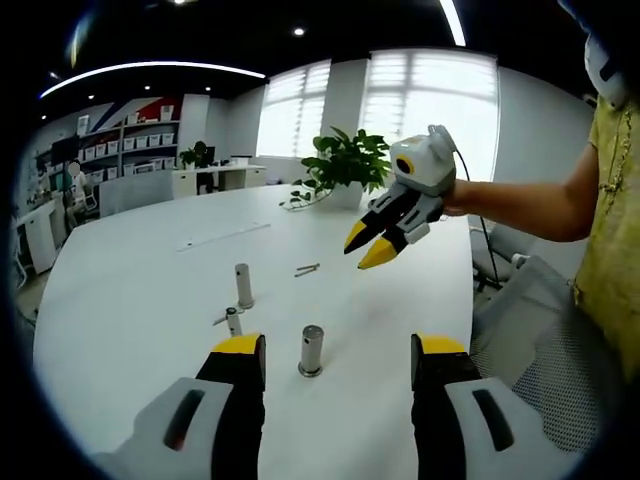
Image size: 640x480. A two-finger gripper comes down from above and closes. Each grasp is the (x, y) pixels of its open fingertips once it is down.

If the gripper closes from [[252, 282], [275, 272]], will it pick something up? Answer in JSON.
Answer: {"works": false, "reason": "finger_hits_object"}

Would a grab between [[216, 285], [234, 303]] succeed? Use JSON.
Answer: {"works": false, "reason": "misses"}

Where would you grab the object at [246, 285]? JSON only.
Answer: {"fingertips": [[229, 286], [257, 284]]}

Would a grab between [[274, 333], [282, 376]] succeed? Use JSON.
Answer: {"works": false, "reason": "misses"}

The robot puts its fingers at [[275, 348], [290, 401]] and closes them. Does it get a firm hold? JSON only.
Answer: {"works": false, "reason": "misses"}

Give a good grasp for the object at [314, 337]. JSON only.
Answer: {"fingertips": [[288, 336], [337, 365]]}

